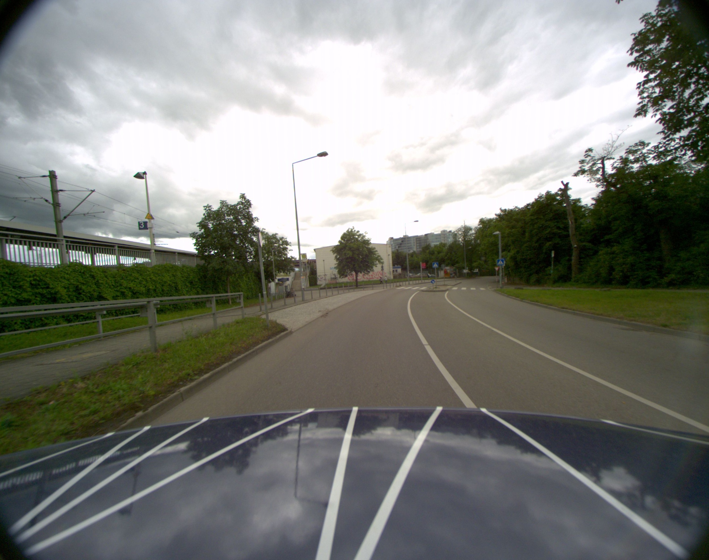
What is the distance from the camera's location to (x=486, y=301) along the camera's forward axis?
16284mm

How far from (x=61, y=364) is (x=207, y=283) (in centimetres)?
1536

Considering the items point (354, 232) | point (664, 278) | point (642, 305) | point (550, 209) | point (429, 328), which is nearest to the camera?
point (429, 328)

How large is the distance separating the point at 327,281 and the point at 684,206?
52370 millimetres

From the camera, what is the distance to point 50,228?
2136 cm

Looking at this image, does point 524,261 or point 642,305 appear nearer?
point 642,305

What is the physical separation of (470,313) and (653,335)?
5461 mm

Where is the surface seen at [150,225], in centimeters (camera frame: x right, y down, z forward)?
(-1260, -353, 1526)

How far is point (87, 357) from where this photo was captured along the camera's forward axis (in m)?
5.49

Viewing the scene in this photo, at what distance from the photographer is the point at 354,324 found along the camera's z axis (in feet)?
30.0

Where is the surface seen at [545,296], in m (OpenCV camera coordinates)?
(11.38, 0.81, 14.92)

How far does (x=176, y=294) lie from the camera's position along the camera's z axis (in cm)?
1553

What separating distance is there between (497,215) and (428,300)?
1402 inches

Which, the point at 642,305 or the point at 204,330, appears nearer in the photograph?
the point at 204,330

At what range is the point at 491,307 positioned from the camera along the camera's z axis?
13365 mm

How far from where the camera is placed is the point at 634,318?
8.04 meters

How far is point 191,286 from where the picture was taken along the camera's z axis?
1740 centimetres

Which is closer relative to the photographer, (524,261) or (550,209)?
(550,209)

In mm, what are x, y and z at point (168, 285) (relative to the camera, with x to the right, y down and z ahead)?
(-11099, 174, 14776)

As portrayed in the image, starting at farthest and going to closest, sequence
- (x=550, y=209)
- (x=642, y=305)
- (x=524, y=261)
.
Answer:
(x=524, y=261) → (x=550, y=209) → (x=642, y=305)

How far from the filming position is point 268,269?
32832mm

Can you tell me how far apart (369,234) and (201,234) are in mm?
30799

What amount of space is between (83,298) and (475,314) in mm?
16071
